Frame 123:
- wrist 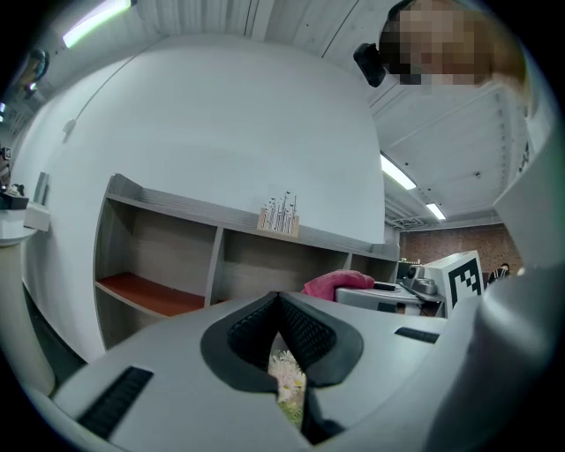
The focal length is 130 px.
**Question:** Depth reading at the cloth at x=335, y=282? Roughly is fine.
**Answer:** 15 cm

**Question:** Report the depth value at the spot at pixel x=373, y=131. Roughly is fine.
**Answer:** 65 cm

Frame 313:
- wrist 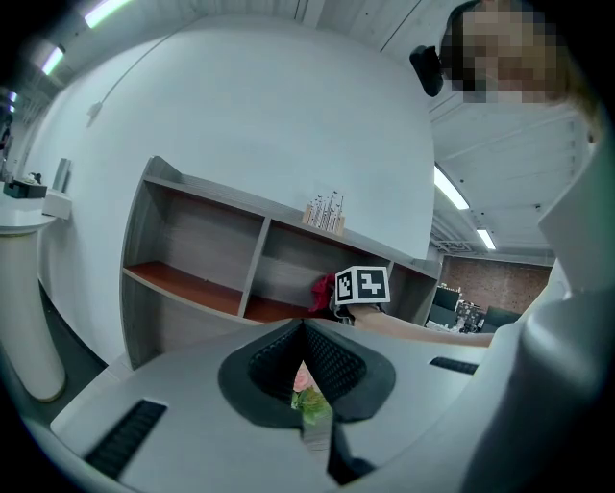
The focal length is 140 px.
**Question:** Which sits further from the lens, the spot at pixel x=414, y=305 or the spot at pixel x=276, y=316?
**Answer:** the spot at pixel x=414, y=305

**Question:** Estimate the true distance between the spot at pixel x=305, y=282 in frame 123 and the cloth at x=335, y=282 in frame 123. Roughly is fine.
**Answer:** 29 cm

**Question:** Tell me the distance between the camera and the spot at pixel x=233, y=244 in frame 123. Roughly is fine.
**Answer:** 37 cm

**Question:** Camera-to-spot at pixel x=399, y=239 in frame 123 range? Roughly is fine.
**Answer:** 428 cm

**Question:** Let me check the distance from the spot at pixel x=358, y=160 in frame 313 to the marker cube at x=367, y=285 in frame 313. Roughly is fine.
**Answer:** 43 cm

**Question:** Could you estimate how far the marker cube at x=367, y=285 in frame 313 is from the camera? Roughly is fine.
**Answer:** 23 cm

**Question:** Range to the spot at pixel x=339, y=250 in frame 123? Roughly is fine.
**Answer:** 31 cm

